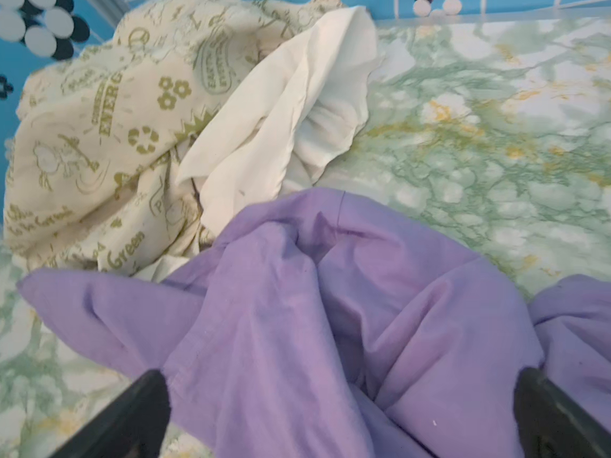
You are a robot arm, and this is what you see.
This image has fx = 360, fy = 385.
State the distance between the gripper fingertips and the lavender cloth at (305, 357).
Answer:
Around 17.4 cm to the lavender cloth at (305, 357).
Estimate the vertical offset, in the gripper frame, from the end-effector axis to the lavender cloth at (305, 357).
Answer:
Move the gripper 13.1 cm down.
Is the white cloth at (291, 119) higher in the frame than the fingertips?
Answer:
Yes.
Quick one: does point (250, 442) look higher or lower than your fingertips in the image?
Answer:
In the image, point (250, 442) appears lower than the fingertips.
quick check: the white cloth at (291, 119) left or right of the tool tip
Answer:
I'm going with left.
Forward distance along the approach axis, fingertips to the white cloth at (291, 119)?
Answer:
Close to 28.7 cm.
